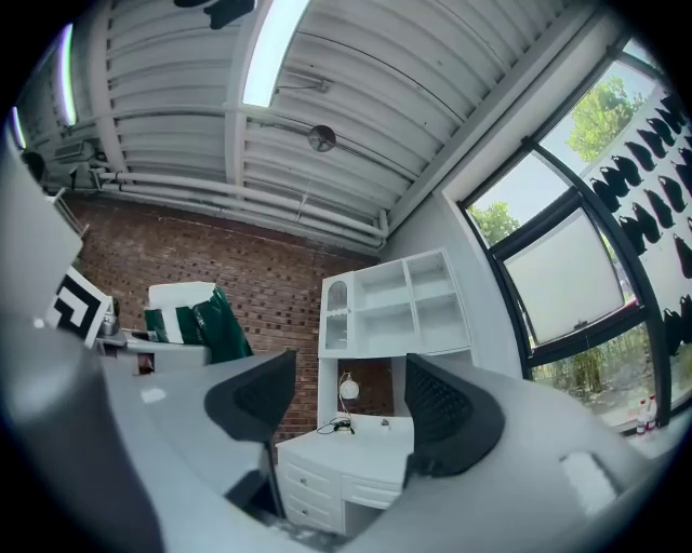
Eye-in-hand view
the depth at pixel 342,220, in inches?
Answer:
61.5 inches
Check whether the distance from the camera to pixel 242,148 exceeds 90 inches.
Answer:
no
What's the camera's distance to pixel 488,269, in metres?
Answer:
0.968 metres
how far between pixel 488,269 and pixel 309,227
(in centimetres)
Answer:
166.2 centimetres
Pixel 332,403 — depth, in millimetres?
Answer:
1030 millimetres
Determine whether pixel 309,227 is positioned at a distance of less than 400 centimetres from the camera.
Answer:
yes
